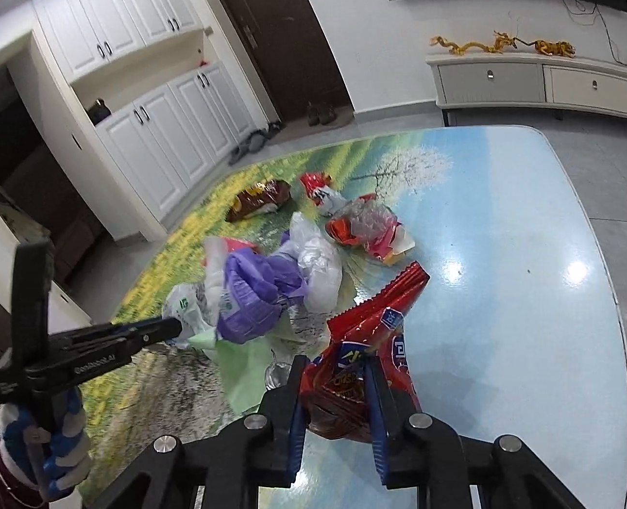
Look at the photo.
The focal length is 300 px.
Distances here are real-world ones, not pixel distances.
est. distance the point at (141,216) to the point at (462,433): 216.0 cm
the point at (387,105) range from camera: 185.4 cm
depth at the point at (486,201): 24.7 cm
3D dist the point at (497,190) to the point at (559,329): 16.1 cm
camera range to the point at (256,171): 54.7 cm
the point at (141,216) compared to the point at (462,433), nearer: The point at (462,433)
distance from camera to the point at (559,329): 13.7 cm
